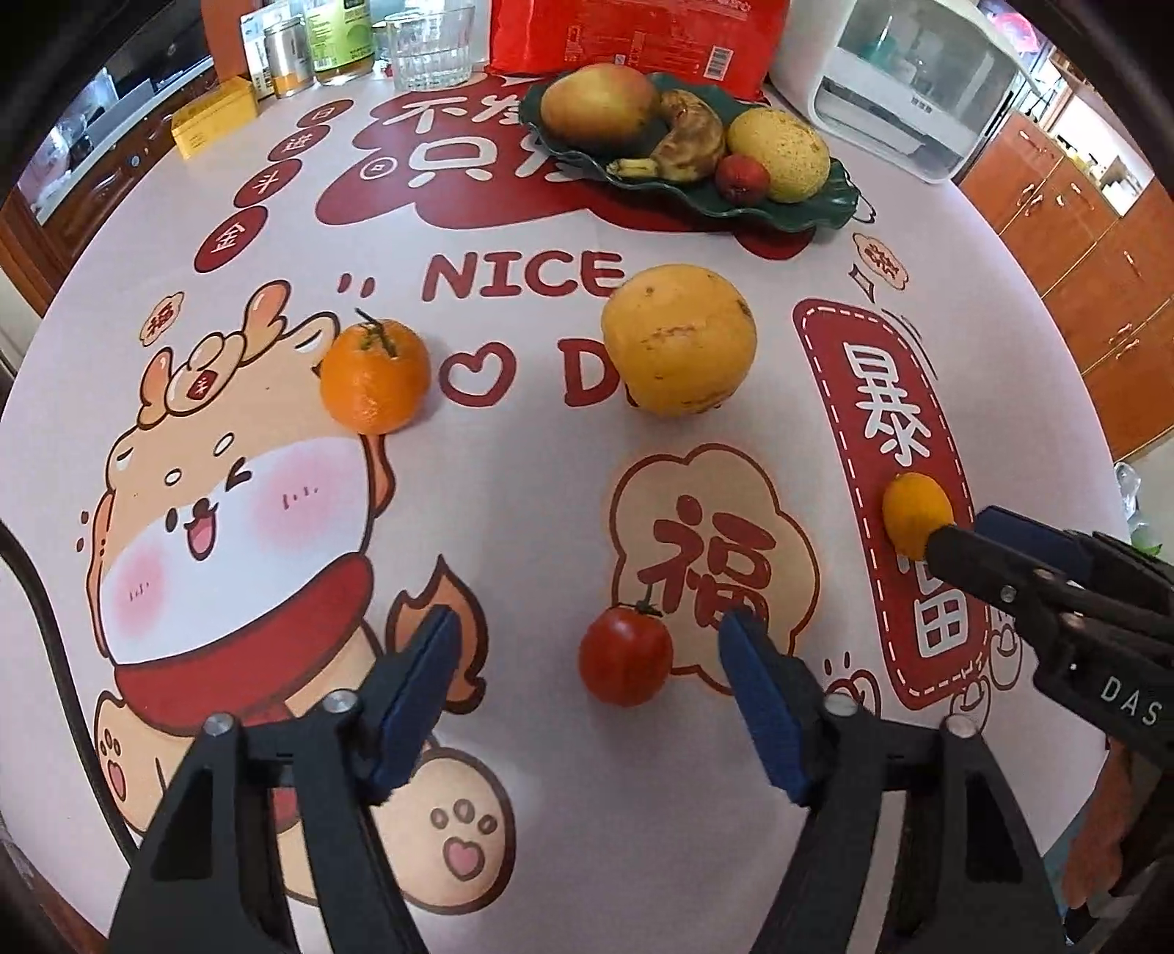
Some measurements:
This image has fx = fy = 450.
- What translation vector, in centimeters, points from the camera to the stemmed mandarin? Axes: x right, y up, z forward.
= -6.4, 3.8, 12.5
